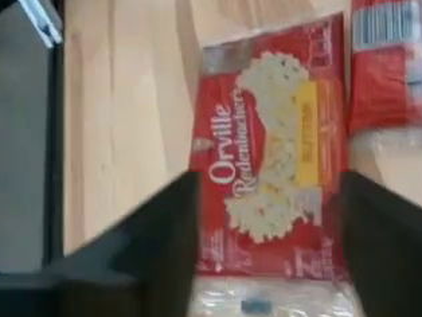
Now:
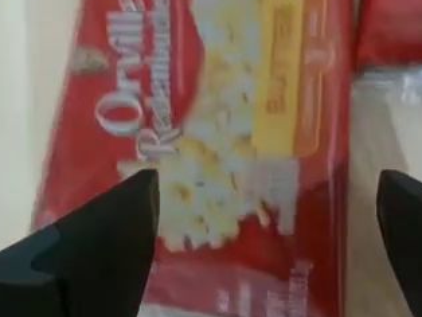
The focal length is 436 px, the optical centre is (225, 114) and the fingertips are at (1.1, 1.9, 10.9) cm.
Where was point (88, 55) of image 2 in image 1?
[201, 143]
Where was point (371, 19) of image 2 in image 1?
[355, 105]
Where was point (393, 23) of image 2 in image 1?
[366, 107]
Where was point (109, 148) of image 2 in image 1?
[218, 192]
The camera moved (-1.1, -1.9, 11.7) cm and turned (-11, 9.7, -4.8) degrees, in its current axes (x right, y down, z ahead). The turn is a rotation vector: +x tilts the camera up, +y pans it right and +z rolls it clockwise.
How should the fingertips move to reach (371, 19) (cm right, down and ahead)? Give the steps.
In image 1: (355, 105)
Lens distortion: small
With the camera's turn undone = (355, 105) rotated by (11, -9.7, 4.8) degrees = (283, 29)
Disparity in x = 283 - 371 = -88 px
Pixels from centre = 283 - 225 = 58 px
Depth = (focal length · move right - pixels from centre · move ahead) / disparity = (436 · (-1.1) - 58 · 11.7) / (-88) = (-479.6 - 678.6) / (-88) = -1158.2 / (-88) = 13.2 cm
Right of the camera = (x - centre x) · depth / focal length = (371 - 225) · 13.2 / 436 = 4.4 cm
Down from the camera = (y - centre y) · depth / focal length = (19 - 114) · 13.2 / 436 = -2.9 cm
From the fingertips = (right, down, depth) - fingertips = (4.4, -2.9, 13.2) - (1.1, 1.9, 10.9) = (3.3, -4.8, 2.3) cm
Between the fingers? no
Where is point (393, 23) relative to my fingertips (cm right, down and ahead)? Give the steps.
In image 1: (366, 107)
Lens distortion: small
With the camera's turn undone = (366, 107) rotated by (11, -9.7, 4.8) degrees = (293, 33)
Disparity in x = 293 - 393 = -100 px
Pixels from centre = 293 - 225 = 68 px
Depth = (focal length · move right - pixels from centre · move ahead) / disparity = (436 · (-1.1) - 68 · 11.7) / (-100) = (-479.6 - 795.6) / (-100) = -1275.2 / (-100) = 12.8 cm
Right of the camera = (x - centre x) · depth / focal length = (393 - 225) · 12.8 / 436 = 4.9 cm
Down from the camera = (y - centre y) · depth / focal length = (23 - 114) · 12.8 / 436 = -2.7 cm
From the fingertips = (right, down, depth) - fingertips = (4.9, -2.7, 12.8) - (1.1, 1.9, 10.9) = (3.8, -4.6, 1.9) cm
Between the fingers? no
